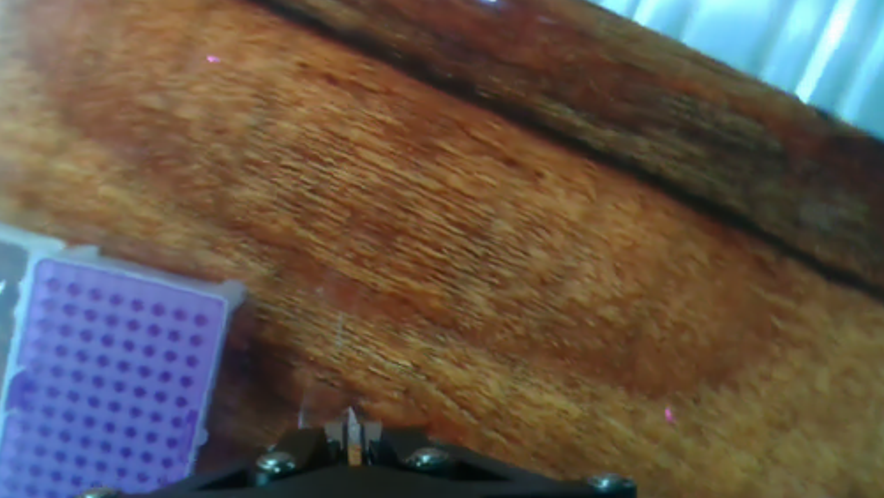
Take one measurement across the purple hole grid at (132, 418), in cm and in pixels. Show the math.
True size ≈ 8.2 cm
Edge pixels: (8, 389), (199, 434)
Size in the image = √((199 - 8)² + (434 - 389)²) = 196 px
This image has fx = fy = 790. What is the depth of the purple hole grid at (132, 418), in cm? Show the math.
Depth = focal length · true size / size in the image = 790 · 8.2 / 196 = 33.1 cm
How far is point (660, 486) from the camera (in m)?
0.373
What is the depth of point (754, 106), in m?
0.359
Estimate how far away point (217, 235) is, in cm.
37.3
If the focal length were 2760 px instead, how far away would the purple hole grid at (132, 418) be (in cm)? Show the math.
Depth = focal length · true size / size in the image = 2760 · 8.2 / 196 = 115.5 cm
